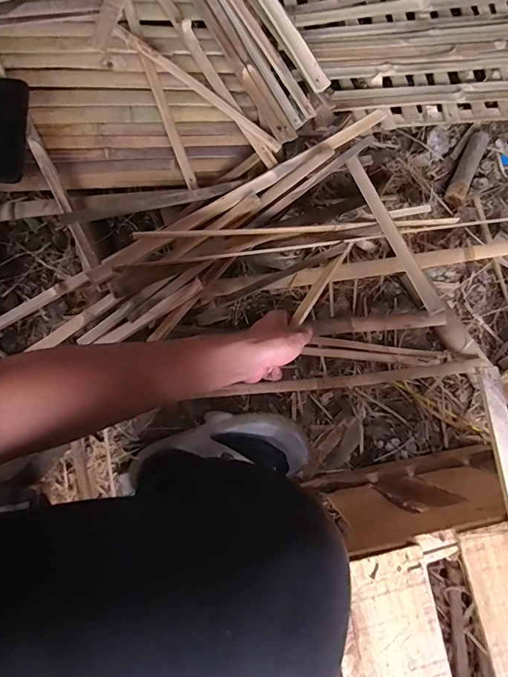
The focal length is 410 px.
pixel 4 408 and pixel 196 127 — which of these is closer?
pixel 4 408

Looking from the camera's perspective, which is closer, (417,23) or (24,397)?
(24,397)

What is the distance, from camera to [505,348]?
75.6cm

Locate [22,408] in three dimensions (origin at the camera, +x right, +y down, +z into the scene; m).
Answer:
(-0.174, 0.051, 0.322)

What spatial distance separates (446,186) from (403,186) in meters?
0.090

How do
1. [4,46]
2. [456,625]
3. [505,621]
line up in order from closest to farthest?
[505,621], [4,46], [456,625]

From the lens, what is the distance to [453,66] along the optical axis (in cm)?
75.4

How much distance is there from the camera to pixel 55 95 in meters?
0.641

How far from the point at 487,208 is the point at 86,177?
2.418 ft

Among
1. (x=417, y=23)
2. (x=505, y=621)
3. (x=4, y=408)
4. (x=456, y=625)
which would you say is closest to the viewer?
(x=4, y=408)

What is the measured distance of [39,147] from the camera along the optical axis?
2.001 feet

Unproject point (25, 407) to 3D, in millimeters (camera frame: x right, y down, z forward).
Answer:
(-172, 50, 323)

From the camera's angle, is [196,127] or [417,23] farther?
[417,23]

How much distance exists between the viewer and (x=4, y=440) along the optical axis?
324mm

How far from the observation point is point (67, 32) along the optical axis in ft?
2.048

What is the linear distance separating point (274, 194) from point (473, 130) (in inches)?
18.72

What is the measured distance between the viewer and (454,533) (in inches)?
15.26

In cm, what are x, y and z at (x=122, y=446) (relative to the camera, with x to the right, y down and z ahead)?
(-21.2, 17.1, 69.6)

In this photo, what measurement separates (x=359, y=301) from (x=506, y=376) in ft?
0.931

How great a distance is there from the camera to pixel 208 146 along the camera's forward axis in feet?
2.188

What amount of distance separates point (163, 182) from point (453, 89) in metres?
0.587

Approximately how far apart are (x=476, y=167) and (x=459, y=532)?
68.1 cm

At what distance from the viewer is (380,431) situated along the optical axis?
745 mm
